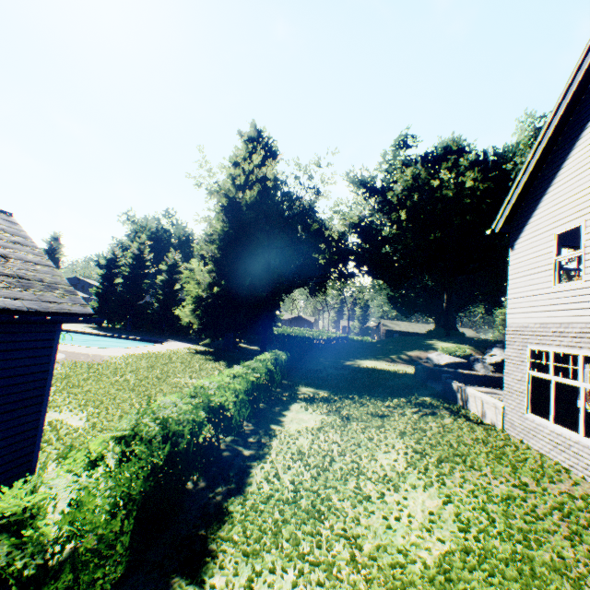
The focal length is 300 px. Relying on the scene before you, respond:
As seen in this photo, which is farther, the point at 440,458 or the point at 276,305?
the point at 276,305

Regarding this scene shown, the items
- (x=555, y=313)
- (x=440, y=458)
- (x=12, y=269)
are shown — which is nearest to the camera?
(x=12, y=269)

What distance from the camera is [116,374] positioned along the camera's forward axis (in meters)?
15.5

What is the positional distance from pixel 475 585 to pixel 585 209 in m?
8.35

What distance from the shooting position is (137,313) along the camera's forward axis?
140 feet

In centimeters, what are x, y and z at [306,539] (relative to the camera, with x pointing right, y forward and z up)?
(18, 468, -388)

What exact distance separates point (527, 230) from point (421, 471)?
26.6ft

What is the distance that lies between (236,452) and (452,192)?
37240mm

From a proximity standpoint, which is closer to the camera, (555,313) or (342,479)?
(342,479)

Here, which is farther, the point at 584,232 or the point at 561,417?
the point at 561,417

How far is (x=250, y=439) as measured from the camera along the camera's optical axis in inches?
353

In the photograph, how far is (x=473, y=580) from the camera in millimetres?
3838

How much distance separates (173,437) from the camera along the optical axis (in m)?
5.48

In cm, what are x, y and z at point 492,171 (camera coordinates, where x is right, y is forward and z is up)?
(2520, 3759, 1580)

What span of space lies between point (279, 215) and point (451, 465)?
73.5ft

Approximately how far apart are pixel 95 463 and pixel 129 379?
11686 millimetres

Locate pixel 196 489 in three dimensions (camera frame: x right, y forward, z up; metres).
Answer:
(-2.04, 6.12, -4.04)

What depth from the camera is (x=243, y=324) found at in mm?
30438

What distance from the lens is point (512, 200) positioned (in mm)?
9734

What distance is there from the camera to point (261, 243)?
3056 cm

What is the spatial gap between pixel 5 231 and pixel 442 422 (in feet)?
44.3

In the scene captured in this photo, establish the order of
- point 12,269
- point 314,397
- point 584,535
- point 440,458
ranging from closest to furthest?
point 584,535 → point 12,269 → point 440,458 → point 314,397

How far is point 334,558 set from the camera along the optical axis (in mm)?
4359
